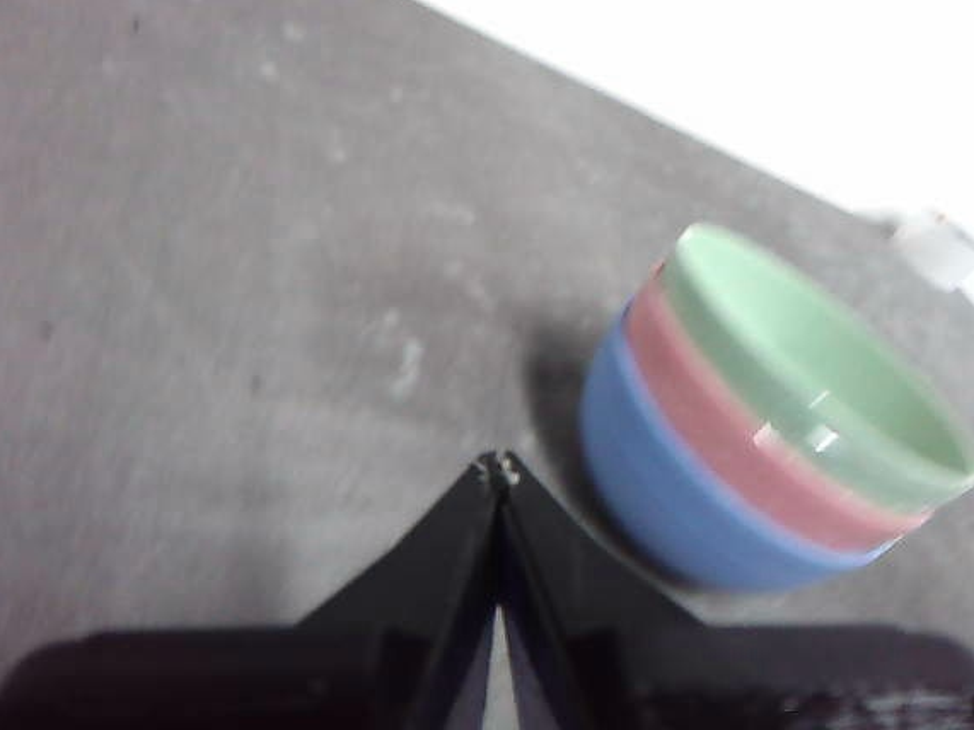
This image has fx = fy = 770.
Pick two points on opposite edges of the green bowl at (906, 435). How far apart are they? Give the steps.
True size ≈ 13.6 cm
Opposite edges: (676, 247), (951, 497)
Size in the image = √((951 − 676)² + (497 − 247)²) = 372 px
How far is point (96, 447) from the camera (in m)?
0.25
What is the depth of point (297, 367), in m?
0.33
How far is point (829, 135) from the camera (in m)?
1.01
